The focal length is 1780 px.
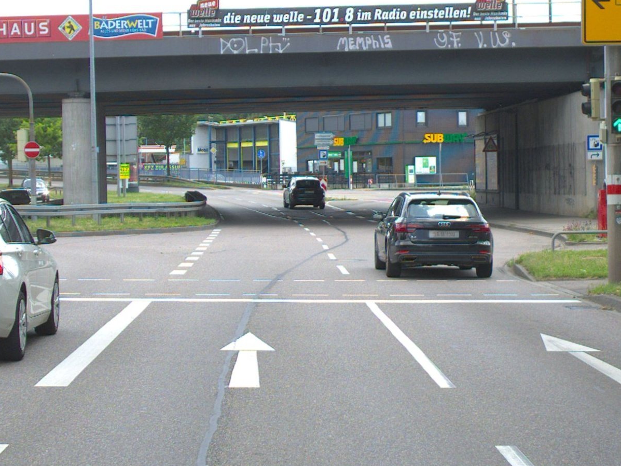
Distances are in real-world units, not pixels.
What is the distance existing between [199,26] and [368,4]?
6495mm

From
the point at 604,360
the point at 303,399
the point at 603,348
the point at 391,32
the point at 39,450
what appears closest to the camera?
the point at 39,450

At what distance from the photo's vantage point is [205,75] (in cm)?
6926

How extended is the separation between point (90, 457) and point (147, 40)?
58093mm

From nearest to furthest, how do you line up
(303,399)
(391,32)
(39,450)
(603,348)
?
(39,450) < (303,399) < (603,348) < (391,32)

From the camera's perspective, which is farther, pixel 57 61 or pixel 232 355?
pixel 57 61

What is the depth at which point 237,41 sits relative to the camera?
66.9 meters

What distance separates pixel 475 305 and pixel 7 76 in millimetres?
49717

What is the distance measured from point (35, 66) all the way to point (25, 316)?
56363mm

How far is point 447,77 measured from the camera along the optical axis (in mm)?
68388

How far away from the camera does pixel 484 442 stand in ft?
35.2

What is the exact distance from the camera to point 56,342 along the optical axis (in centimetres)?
1717

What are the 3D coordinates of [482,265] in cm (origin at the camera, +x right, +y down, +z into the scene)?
(284, 53, 2928)

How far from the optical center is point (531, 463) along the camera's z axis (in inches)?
390

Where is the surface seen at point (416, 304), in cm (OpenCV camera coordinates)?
(138, 92, 2314)

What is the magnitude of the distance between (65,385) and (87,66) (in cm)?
5725

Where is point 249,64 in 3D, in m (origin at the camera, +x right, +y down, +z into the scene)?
(-2.38, -6.52, 69.10)

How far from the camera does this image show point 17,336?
14793 mm

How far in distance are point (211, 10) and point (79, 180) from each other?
852 cm

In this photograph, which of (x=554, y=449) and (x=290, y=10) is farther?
(x=290, y=10)

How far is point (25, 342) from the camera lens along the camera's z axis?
1486 centimetres

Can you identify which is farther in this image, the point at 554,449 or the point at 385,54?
the point at 385,54

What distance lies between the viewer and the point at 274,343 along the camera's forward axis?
17.1 m
